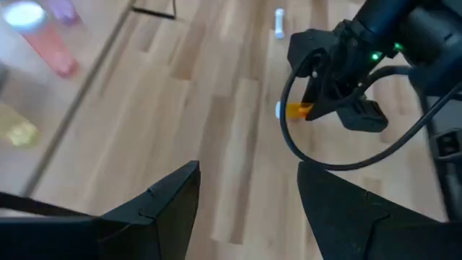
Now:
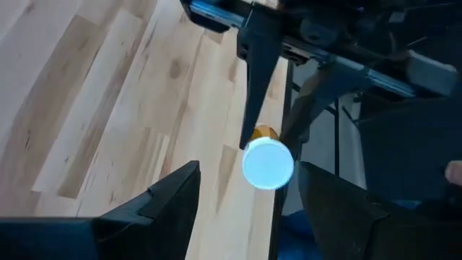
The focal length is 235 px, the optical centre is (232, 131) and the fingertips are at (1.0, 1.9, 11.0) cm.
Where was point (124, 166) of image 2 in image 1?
[273, 213]
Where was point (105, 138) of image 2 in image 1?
[253, 188]
